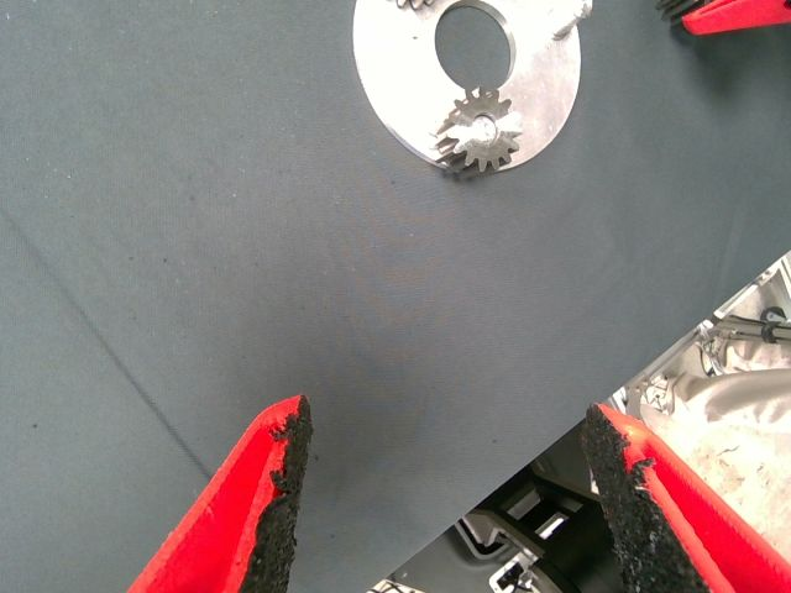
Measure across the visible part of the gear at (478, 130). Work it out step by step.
Actual span ≈ 4.2 cm
Edges: (440, 128), (520, 133)
Apparent span = √((520 − 440)² + (133 − 128)²) = 80 px
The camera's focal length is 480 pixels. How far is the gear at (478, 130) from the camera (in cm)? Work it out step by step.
Distance from the camera = focal length × actual span ÷ apparent span = 480 × 4.2 ÷ 80 = 25.2 cm
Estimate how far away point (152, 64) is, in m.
0.220
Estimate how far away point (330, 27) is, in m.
0.245
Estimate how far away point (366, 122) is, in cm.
25.4
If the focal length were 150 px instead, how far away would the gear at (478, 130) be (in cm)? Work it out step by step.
Distance from the camera = focal length × actual span ÷ apparent span = 150 × 4.2 ÷ 80 = 7.9 cm
